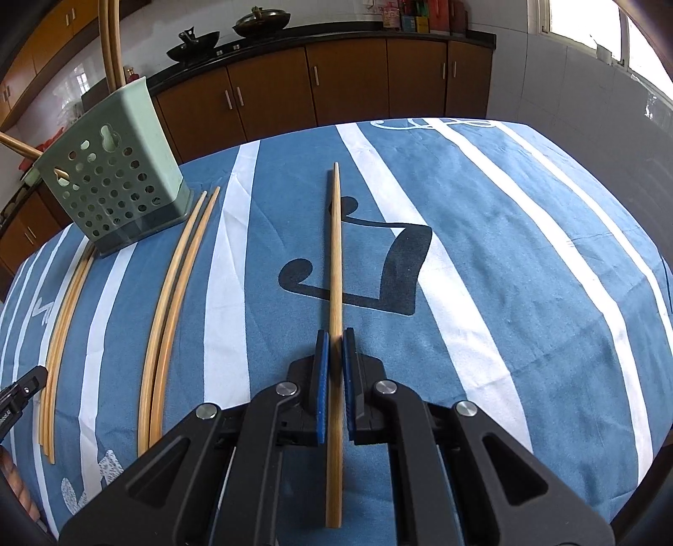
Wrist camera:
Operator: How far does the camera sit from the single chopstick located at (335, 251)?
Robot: 16.1 cm.
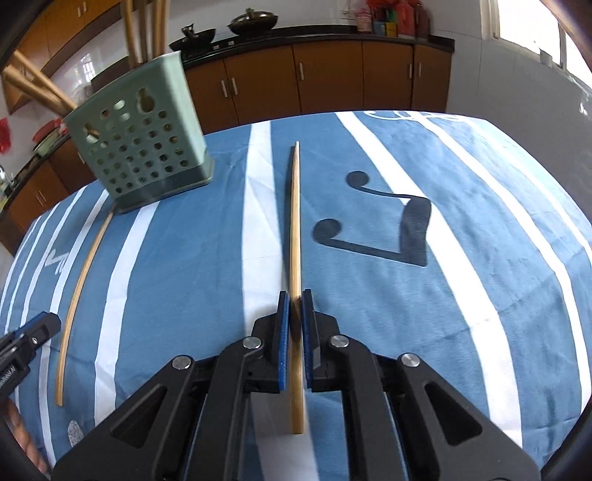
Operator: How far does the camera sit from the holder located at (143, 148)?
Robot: 16.8 cm.
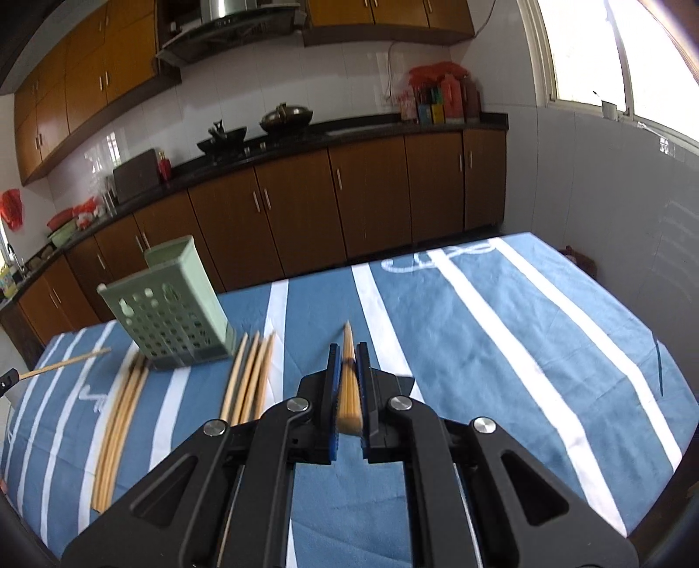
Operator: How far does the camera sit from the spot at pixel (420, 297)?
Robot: 34.1 cm.
